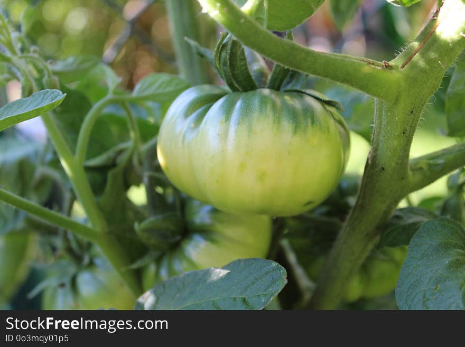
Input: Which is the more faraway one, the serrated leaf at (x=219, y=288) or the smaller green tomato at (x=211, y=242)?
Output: smaller green tomato
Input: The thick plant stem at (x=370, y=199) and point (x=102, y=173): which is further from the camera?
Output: point (x=102, y=173)
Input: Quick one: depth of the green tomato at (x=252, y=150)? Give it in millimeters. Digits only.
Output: 310
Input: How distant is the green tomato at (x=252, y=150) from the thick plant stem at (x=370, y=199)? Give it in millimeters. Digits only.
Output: 62
